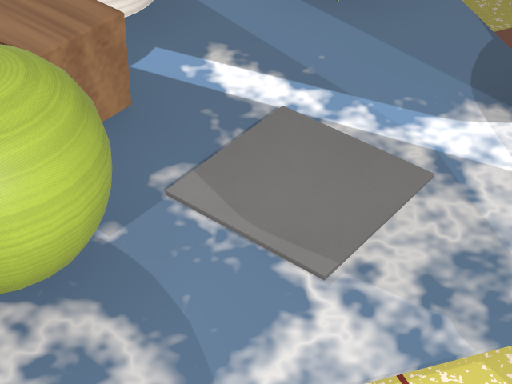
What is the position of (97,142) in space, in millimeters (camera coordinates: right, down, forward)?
(-47, -15, 293)

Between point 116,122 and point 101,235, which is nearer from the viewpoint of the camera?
point 101,235

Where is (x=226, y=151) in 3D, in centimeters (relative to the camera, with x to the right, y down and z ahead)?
(-1.1, -1.5, 37.0)

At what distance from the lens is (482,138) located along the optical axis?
0.38 metres

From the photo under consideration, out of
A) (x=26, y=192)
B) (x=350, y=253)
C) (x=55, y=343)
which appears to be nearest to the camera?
(x=26, y=192)

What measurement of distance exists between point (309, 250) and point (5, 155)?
0.356 ft

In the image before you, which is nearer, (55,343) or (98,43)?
(55,343)

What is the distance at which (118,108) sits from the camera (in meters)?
0.39

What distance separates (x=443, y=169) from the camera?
0.37 meters

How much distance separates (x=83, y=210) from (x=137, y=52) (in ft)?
0.51

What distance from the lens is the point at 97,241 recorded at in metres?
0.33

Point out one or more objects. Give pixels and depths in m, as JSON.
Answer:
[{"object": "tile", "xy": [301, 190], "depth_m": 0.352}]

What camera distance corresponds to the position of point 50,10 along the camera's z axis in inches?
14.45

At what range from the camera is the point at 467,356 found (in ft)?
0.98

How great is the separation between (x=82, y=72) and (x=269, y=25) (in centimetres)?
11.3

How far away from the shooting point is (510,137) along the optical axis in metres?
0.38

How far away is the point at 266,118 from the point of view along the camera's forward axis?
1.268ft

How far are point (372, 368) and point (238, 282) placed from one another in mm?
54
